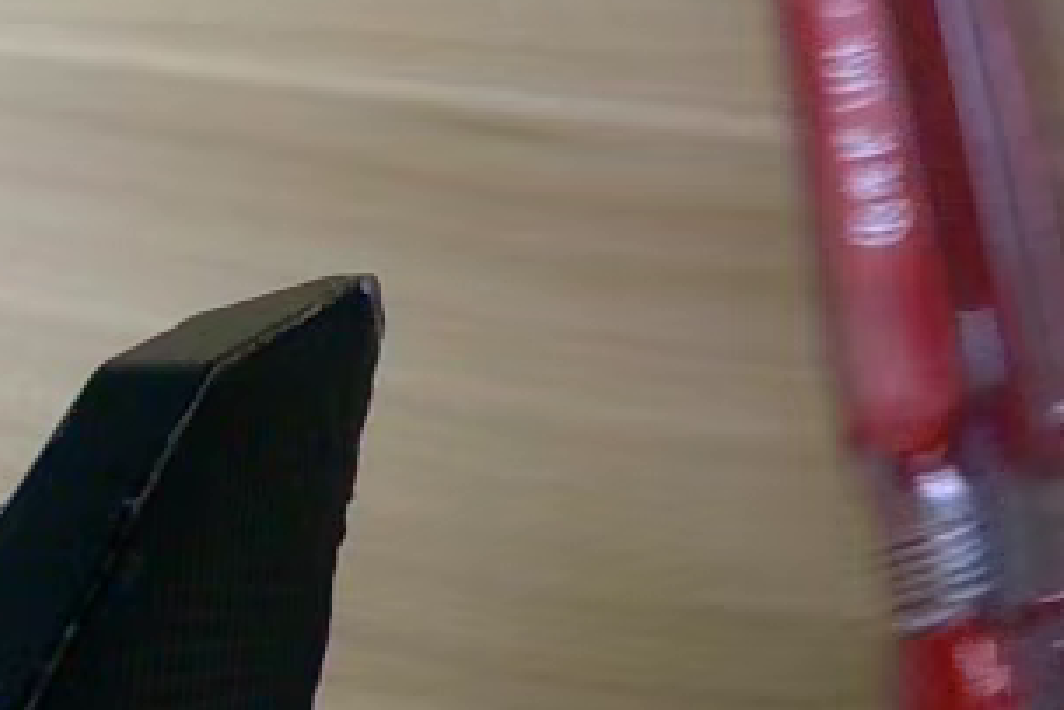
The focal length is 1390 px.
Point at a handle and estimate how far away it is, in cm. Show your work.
Location: (918, 264)
Opposite edges: (829, 300), (1062, 253)
Apparent span = √((1062 − 829)² + (300 − 253)²) = 238 px
Physical span ≈ 2.4 cm
Depth = focal length × physical span / apparent span = 1390 × 2.4 / 238 = 14.0 cm
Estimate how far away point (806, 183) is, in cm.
14.8
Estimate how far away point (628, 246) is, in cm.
14.5
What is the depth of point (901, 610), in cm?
12.8
